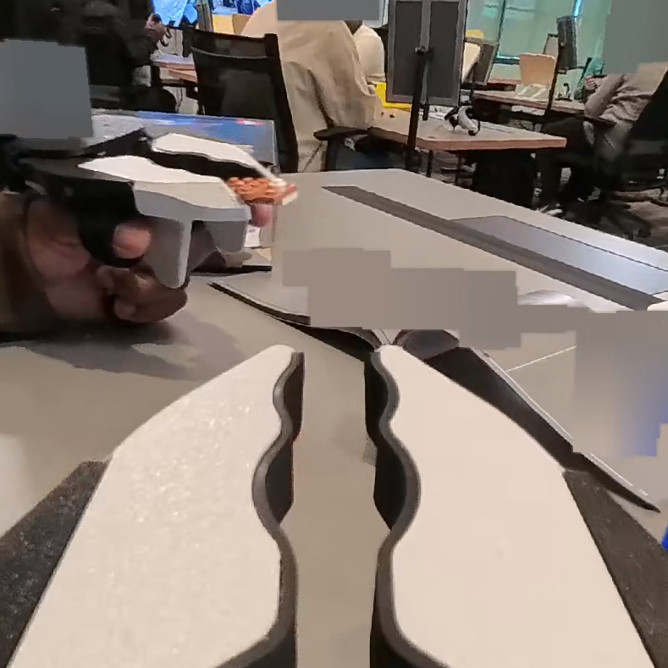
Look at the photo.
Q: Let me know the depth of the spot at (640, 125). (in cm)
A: Estimated at 391.2 cm.
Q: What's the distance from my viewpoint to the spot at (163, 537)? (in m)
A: Close to 0.081 m.
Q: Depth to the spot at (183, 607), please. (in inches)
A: Depth: 2.8 in.
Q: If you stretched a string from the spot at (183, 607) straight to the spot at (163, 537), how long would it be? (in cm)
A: Roughly 1.1 cm in a straight line.
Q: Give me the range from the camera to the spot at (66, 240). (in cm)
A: Looks like 38.0 cm.
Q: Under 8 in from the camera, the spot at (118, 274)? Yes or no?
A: No
